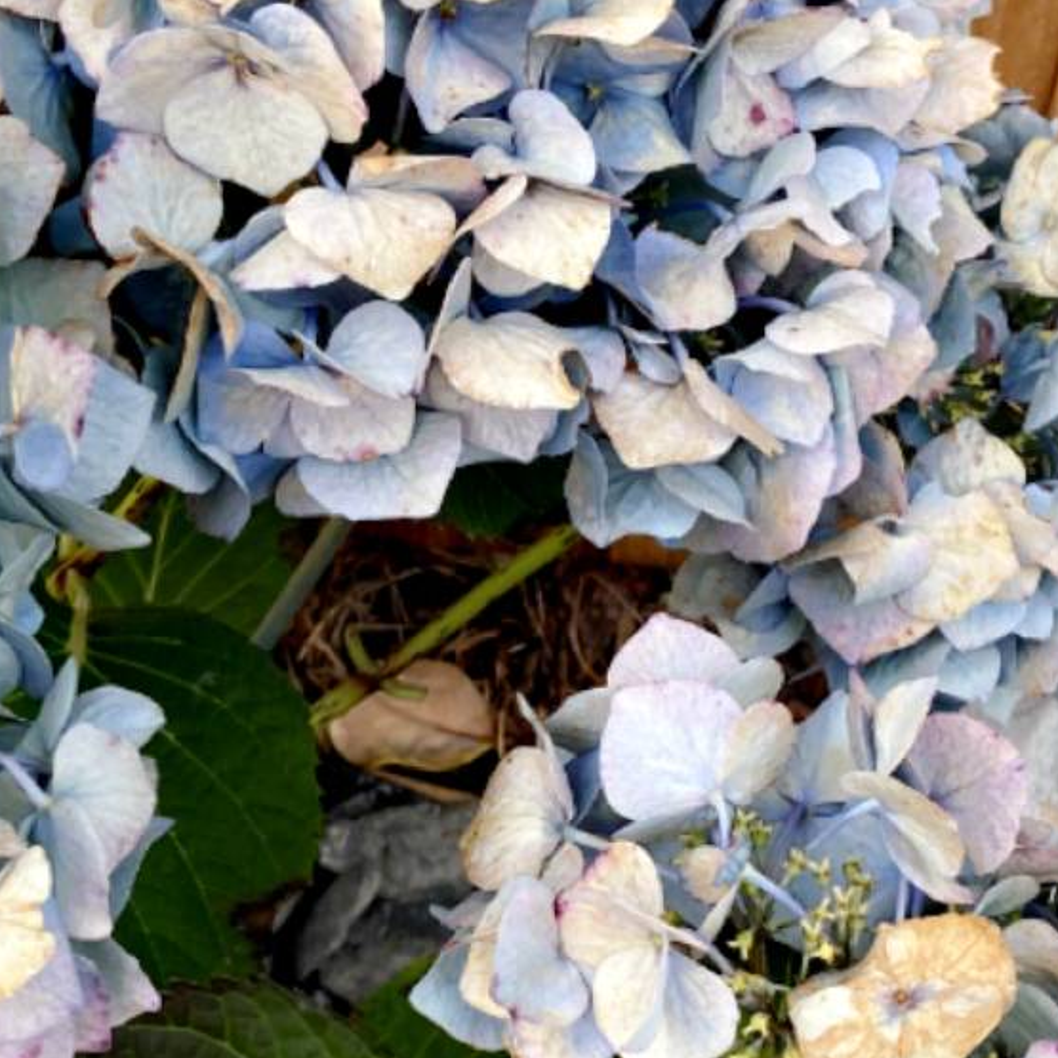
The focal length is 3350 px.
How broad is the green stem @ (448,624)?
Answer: Approximately 0.5 centimetres.
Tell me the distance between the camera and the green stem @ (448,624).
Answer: Approximately 63.9 centimetres.
